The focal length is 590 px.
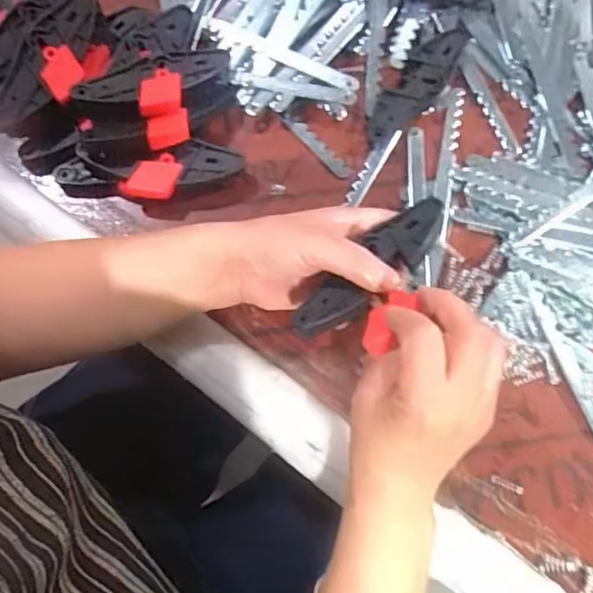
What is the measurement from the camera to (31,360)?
0.413 m

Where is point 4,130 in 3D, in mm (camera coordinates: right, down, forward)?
(-233, -132, 468)

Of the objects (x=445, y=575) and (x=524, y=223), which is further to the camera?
(x=524, y=223)

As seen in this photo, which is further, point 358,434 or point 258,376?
point 258,376

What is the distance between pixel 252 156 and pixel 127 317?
17.5 cm

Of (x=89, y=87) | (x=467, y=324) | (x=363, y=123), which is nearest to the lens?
(x=467, y=324)

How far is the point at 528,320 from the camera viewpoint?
0.437 meters

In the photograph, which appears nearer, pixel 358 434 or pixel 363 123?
pixel 358 434

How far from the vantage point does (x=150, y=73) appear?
457mm

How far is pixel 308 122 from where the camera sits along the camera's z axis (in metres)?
0.487

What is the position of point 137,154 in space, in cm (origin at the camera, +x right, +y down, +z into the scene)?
(-12.1, -10.8, 44.9)

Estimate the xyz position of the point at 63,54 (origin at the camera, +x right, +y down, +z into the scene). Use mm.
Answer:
(-178, -184, 448)

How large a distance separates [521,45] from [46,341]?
1.473 ft

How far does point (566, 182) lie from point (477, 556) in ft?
0.951

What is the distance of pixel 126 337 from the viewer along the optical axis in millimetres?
412

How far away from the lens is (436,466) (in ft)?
1.067

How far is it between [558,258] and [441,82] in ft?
0.571

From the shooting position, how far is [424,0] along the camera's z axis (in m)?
0.506

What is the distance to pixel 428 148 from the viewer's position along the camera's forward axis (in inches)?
19.02

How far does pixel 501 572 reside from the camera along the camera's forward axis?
39.3 centimetres

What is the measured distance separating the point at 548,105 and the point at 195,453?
446mm

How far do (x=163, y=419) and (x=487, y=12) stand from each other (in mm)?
475

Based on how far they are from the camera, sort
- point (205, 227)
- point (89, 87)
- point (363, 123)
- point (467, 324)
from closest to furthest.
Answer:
point (467, 324) → point (205, 227) → point (89, 87) → point (363, 123)
